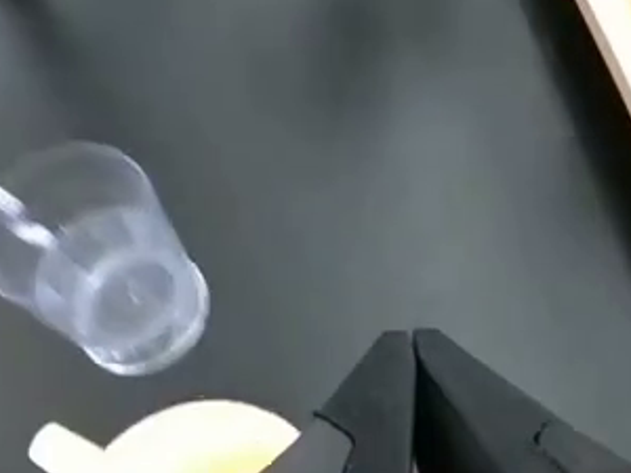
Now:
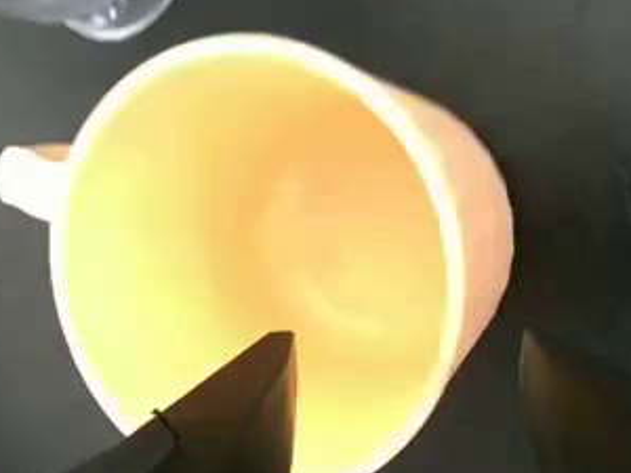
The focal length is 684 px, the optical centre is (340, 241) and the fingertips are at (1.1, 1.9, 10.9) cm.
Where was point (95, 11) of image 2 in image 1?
[111, 350]
